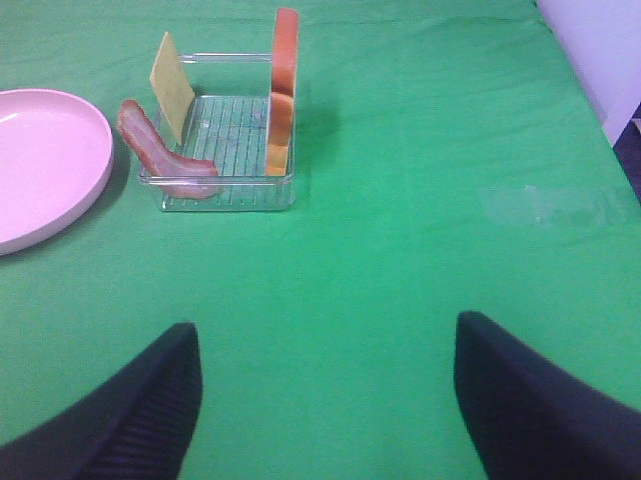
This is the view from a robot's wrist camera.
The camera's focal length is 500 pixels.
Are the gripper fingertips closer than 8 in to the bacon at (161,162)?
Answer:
no
